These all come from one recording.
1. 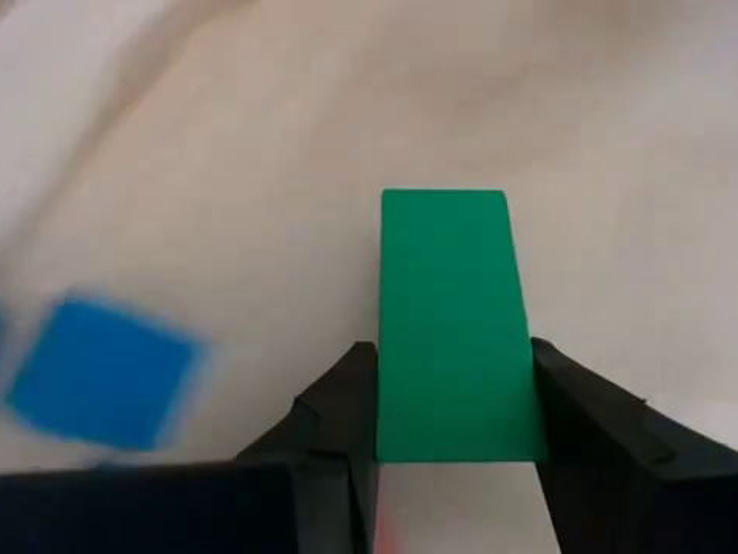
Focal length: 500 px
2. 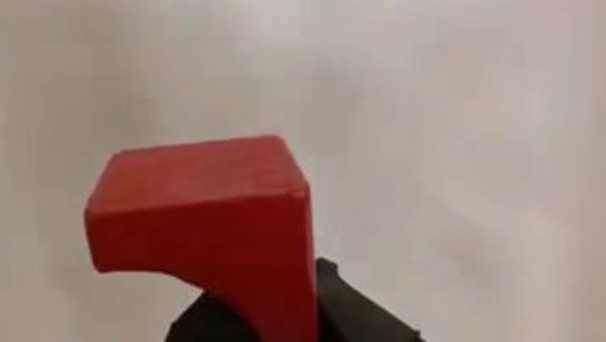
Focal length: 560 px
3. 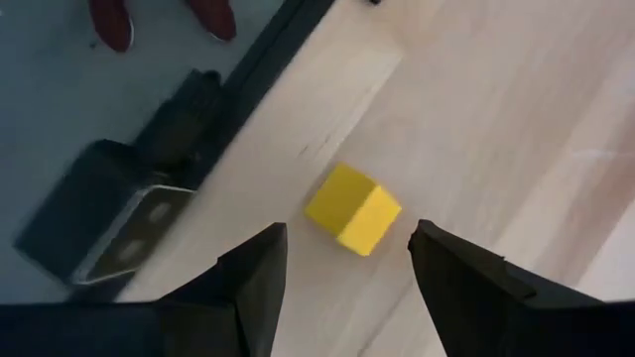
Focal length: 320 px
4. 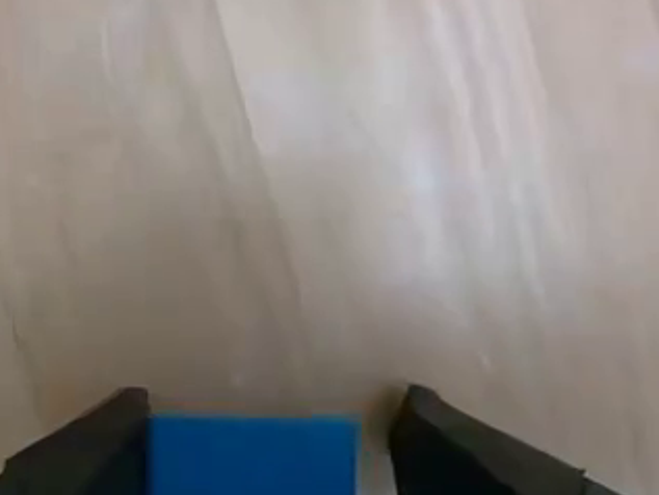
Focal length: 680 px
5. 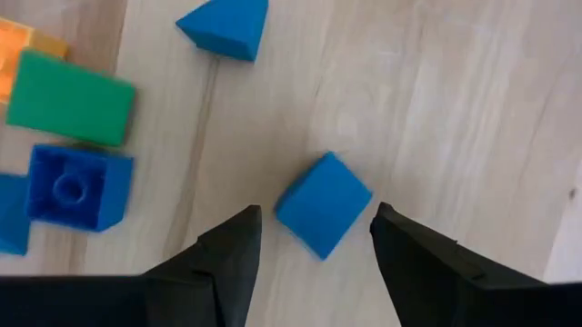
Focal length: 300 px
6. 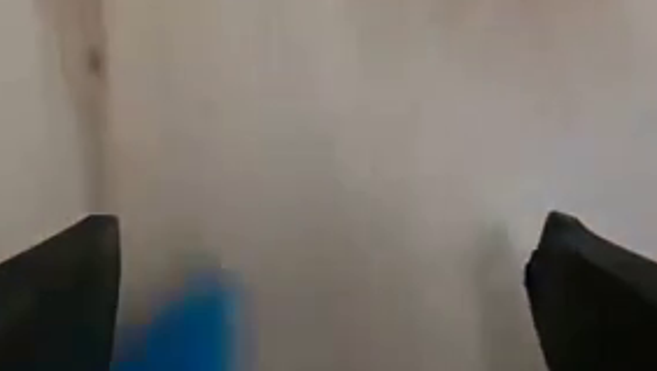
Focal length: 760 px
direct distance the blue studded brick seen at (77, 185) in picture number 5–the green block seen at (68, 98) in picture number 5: 0.037 meters.
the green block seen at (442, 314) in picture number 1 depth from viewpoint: 0.096 meters.
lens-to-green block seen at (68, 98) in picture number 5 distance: 0.118 meters.
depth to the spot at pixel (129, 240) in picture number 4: 0.106 meters.
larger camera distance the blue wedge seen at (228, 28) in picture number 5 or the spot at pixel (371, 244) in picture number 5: The spot at pixel (371, 244) in picture number 5.
